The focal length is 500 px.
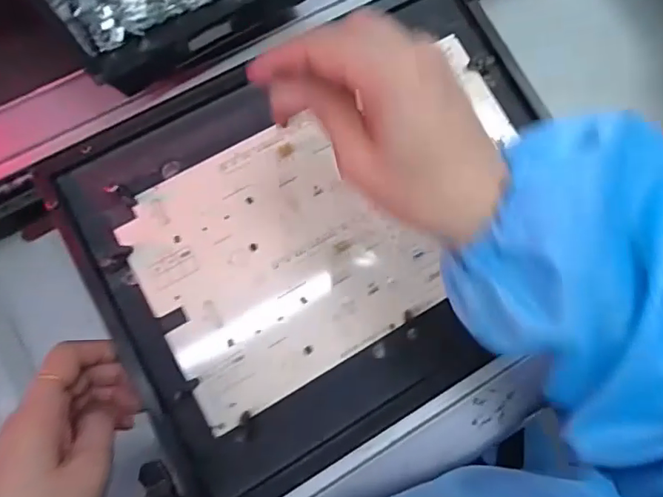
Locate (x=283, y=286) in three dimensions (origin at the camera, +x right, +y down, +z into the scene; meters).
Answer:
(-0.032, 0.025, 0.365)

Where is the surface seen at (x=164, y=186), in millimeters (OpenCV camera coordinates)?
(-117, -47, 372)

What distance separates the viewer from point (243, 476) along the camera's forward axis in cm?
35.7

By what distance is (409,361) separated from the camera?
0.36 meters

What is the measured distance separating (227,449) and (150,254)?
0.14 meters

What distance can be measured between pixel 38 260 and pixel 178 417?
0.721 feet

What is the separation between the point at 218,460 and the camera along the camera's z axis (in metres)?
0.36

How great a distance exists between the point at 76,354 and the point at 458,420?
0.25 meters

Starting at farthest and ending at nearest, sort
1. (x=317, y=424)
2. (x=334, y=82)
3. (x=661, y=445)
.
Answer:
1. (x=317, y=424)
2. (x=661, y=445)
3. (x=334, y=82)

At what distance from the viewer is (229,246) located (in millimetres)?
366

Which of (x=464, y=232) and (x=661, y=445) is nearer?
(x=464, y=232)

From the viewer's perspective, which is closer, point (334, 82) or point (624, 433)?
point (334, 82)

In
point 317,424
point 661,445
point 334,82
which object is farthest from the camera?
point 317,424

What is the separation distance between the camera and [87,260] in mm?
361

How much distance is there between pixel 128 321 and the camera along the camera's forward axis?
0.36 metres

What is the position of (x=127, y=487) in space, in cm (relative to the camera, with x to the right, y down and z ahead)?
(-16.5, 19.5, 47.2)

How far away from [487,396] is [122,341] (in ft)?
0.81

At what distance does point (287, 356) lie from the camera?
363 millimetres

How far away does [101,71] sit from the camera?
31.1 cm

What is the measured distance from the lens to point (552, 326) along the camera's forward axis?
0.635 ft

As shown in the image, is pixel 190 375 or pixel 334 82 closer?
pixel 334 82

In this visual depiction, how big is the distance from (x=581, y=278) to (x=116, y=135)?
0.32 meters

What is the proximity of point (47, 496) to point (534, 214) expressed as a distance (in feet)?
0.92
